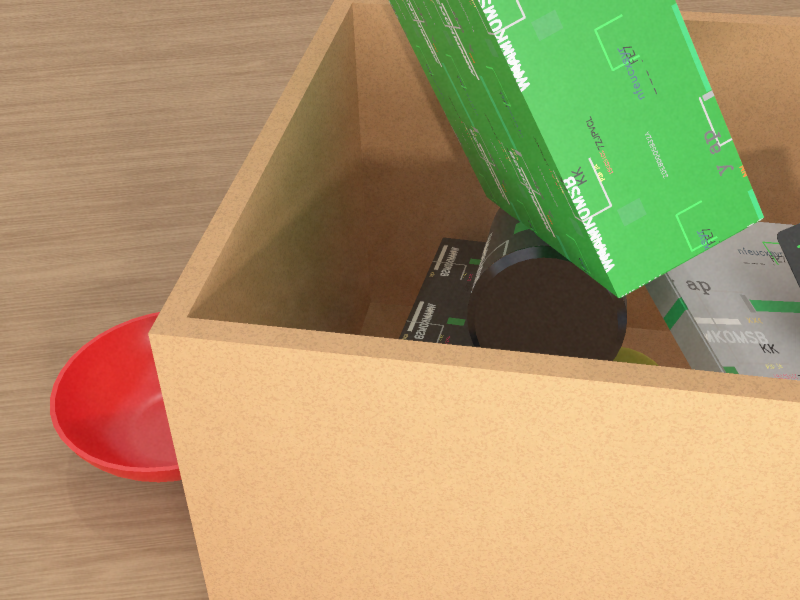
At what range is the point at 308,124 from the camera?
0.552 metres

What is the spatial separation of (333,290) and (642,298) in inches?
8.13

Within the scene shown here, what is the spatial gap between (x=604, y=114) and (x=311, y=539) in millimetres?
210

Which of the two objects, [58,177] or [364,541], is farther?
[58,177]

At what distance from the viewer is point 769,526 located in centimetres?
40.4

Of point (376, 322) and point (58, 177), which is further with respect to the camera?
point (58, 177)

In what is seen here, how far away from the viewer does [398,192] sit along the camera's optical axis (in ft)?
2.280

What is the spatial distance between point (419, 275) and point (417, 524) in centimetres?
31.1

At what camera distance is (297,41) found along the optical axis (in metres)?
1.078

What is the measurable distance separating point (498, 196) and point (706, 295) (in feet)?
0.380

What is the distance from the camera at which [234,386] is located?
0.411 m

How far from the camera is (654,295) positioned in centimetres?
52.9

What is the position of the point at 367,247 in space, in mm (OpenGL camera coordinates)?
(-21, 35, -727)

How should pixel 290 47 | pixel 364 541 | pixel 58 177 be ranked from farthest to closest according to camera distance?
pixel 290 47 → pixel 58 177 → pixel 364 541

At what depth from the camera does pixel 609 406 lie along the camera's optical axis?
1.252 feet

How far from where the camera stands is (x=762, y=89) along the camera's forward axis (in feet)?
1.989

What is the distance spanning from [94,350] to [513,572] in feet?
1.100

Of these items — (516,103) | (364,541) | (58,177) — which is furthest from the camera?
(58,177)

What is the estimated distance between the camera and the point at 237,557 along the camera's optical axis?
47.8 centimetres

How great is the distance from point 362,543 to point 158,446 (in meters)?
0.238

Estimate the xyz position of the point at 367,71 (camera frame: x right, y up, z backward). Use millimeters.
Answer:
(-19, 134, -645)

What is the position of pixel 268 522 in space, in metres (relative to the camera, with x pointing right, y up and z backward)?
(-0.055, -0.092, -0.459)

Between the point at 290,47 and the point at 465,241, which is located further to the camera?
the point at 290,47
